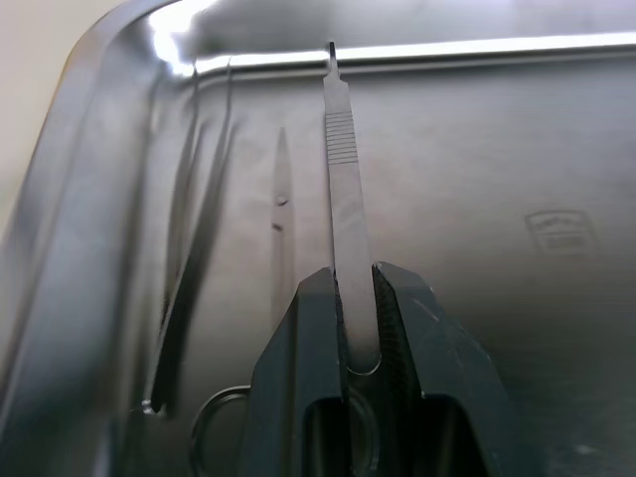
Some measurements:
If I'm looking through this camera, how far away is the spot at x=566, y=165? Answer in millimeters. 131 mm
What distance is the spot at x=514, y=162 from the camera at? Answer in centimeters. 13.5 cm
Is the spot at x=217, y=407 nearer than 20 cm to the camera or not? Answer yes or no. yes
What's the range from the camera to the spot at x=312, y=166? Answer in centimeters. 13.0 cm
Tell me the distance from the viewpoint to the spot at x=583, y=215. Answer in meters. 0.121 m
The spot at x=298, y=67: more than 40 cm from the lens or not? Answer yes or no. no
